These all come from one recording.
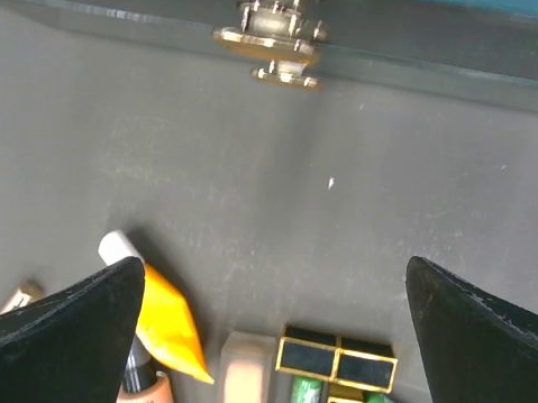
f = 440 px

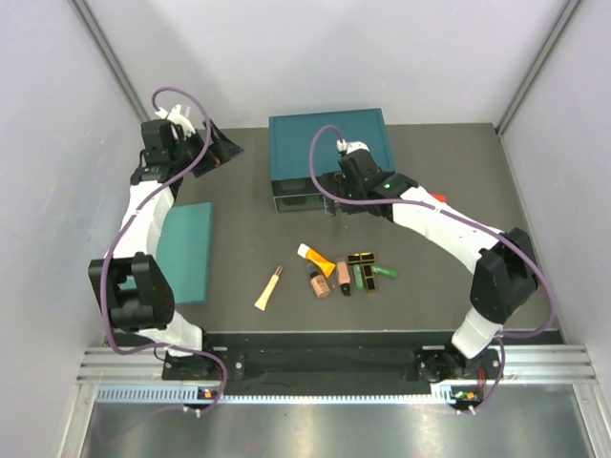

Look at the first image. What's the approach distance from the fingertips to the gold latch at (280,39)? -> about 6.2 centimeters
